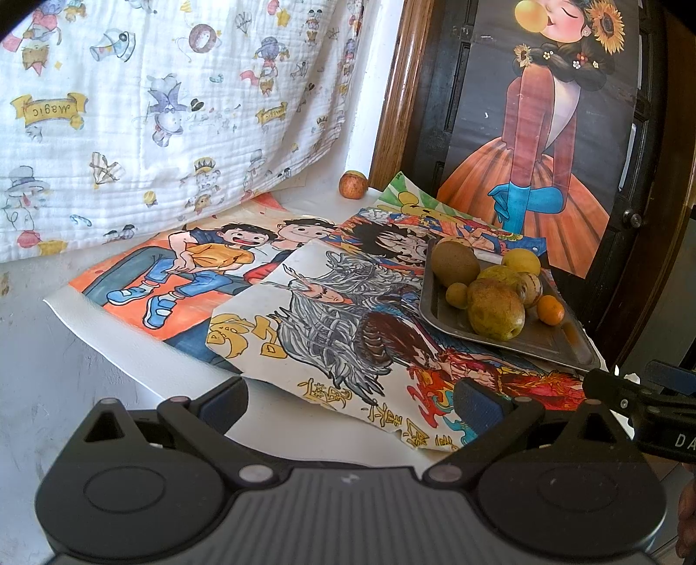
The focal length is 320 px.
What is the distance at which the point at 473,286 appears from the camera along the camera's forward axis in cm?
28.9

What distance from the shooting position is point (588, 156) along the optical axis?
0.74 meters

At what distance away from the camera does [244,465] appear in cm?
6.0

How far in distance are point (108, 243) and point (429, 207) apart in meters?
0.69

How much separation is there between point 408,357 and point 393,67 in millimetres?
757

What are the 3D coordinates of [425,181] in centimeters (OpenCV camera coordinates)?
(23.9, -38.1, 96.2)

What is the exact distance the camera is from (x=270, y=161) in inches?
17.41

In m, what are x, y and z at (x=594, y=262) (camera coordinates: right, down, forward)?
(0.838, -0.133, 0.869)

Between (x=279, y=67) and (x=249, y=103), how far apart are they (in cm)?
7.8

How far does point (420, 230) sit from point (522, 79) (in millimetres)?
697

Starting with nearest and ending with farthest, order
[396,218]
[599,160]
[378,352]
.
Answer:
[378,352] < [396,218] < [599,160]

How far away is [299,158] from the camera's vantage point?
517 mm

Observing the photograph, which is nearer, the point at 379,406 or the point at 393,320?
the point at 379,406

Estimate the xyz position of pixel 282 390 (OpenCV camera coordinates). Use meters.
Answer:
(-0.039, 0.052, 0.179)

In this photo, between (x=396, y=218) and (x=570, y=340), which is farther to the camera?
(x=396, y=218)

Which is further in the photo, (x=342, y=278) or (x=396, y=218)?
(x=396, y=218)

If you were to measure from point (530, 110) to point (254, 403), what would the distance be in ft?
3.46

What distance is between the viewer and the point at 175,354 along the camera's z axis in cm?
19.0

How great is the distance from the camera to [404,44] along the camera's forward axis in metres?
0.61

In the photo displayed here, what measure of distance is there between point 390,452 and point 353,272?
223mm

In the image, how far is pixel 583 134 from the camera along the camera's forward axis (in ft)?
2.33

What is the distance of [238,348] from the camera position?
196mm

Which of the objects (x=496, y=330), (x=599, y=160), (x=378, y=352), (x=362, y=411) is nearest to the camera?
(x=362, y=411)
